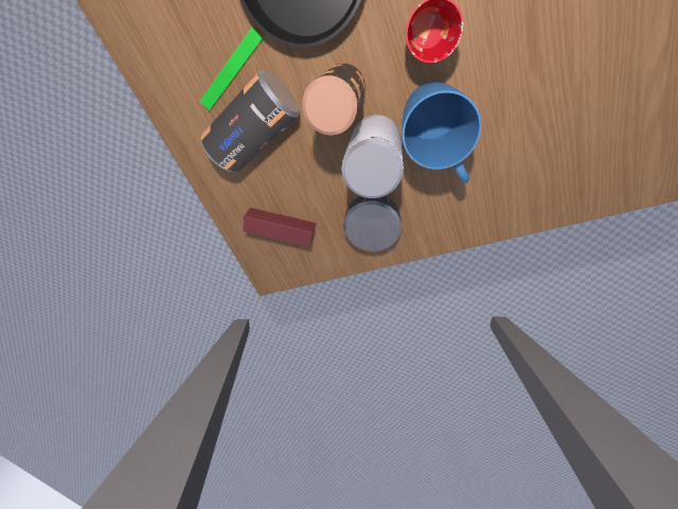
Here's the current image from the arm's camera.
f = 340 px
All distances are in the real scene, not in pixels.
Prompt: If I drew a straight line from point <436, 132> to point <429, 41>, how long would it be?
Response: 10 centimeters

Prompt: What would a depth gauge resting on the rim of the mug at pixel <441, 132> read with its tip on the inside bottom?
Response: 10 centimeters

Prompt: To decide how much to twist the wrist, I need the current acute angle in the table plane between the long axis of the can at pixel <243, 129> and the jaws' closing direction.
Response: 41 deg

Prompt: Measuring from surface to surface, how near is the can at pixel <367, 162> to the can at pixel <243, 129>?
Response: 7 centimeters

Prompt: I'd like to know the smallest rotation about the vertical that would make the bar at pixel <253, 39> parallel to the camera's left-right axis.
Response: 45 deg

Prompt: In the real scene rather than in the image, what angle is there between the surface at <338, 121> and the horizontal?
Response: 1 deg

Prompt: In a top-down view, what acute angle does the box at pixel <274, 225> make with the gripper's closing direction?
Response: 11 deg

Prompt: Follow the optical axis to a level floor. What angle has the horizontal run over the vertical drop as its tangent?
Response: 34 deg

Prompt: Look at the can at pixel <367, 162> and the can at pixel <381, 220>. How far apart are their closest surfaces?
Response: 4 centimeters

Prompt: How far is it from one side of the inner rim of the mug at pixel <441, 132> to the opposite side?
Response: 8 centimeters

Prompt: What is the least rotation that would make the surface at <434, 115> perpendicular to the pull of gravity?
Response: 0 deg

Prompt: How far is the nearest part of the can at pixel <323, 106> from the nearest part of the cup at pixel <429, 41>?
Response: 6 centimeters

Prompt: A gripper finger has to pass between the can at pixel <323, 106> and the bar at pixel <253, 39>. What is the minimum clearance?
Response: 9 centimeters

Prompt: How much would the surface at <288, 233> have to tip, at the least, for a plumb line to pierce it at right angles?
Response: 1 deg

